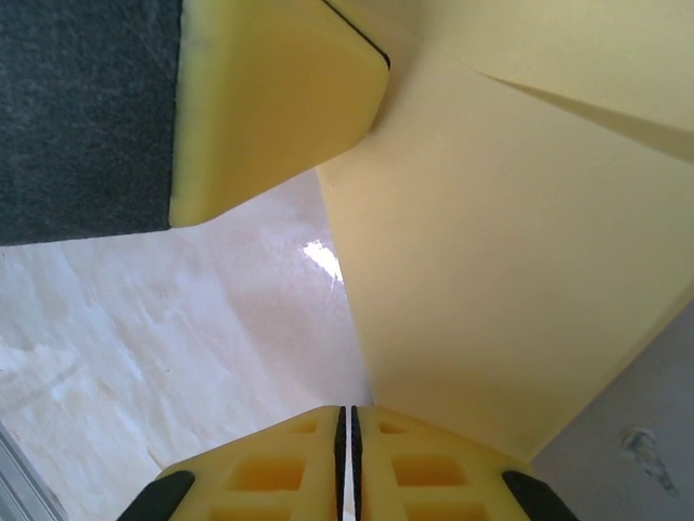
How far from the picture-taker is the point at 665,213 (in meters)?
0.063

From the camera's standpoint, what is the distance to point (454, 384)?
3.35 inches

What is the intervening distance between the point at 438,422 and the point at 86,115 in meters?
0.081

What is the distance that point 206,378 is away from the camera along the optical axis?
12.5 centimetres

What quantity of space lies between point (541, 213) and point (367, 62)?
3.8 centimetres

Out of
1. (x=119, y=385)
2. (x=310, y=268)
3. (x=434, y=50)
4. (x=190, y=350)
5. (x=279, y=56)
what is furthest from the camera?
(x=119, y=385)

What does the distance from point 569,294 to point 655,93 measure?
3.2 cm

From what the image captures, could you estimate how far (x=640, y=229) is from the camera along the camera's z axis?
6.5cm

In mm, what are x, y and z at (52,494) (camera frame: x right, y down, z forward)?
(-140, 109, 200)

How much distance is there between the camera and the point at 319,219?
94 millimetres

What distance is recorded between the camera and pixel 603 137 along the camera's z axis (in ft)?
0.212

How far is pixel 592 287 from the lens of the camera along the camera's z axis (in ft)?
0.228

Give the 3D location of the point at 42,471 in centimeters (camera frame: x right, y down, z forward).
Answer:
(-14.5, 9.8, 20.1)

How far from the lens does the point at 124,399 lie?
0.495 ft

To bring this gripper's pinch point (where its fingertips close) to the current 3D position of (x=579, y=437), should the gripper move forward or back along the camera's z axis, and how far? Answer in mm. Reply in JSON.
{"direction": "back", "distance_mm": 18}

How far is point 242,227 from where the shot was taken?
10.6 centimetres

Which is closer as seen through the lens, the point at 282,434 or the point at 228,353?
the point at 282,434

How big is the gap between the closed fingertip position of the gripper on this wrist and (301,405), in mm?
19

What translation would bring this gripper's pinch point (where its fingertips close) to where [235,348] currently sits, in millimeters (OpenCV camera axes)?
(-31, -13, 22)

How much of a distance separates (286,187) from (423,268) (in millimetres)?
37

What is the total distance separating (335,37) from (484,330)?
0.056m

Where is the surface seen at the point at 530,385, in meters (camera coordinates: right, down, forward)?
(0.034, 0.022, 0.078)

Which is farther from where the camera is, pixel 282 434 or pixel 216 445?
pixel 216 445

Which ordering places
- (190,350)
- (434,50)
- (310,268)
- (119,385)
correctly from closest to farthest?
1. (434,50)
2. (310,268)
3. (190,350)
4. (119,385)

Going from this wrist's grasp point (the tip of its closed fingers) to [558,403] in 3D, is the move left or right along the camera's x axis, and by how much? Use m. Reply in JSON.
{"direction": "right", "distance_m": 0.037}

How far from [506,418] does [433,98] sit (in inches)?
2.42

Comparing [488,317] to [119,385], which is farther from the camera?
[119,385]
